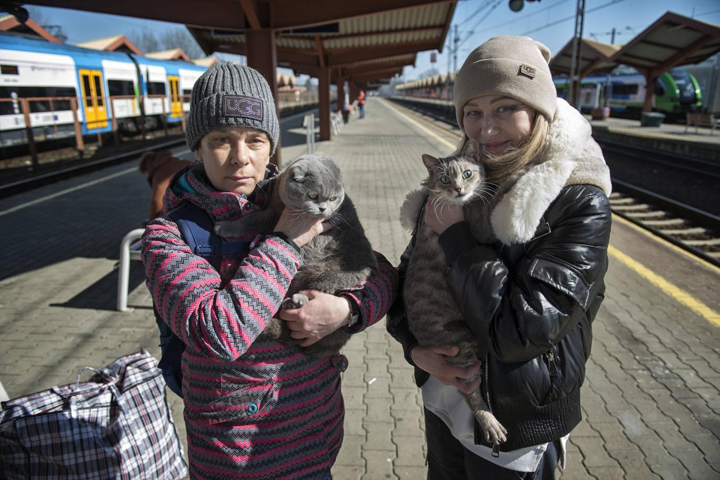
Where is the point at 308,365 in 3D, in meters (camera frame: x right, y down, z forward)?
(-0.21, 0.52, 1.76)

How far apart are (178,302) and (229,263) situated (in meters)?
0.26

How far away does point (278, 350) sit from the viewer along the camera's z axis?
5.53 feet

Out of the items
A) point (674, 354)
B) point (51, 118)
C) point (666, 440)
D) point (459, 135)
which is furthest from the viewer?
point (459, 135)

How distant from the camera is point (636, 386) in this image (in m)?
3.79

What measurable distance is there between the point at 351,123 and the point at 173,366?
107ft

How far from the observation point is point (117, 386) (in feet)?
8.55

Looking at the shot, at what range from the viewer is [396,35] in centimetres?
1612

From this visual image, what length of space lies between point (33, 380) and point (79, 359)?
0.40 meters

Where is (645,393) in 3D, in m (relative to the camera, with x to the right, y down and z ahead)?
(2.49, 1.34, 3.70)

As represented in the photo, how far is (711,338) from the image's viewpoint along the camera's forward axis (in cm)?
451

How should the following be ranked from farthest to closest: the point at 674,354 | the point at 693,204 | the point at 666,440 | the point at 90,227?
the point at 693,204 → the point at 90,227 → the point at 674,354 → the point at 666,440

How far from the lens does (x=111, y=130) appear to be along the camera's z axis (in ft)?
65.8

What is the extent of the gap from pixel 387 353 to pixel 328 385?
105 inches

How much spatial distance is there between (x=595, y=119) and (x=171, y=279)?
1524 inches

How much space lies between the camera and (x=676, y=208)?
9.51 metres

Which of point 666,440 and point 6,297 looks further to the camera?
point 6,297

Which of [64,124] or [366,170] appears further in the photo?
[64,124]

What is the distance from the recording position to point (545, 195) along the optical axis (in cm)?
150

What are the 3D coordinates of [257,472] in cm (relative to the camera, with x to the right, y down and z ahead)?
(-41, 93, 169)

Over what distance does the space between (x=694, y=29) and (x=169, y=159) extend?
25.9m

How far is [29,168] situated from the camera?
13742 millimetres
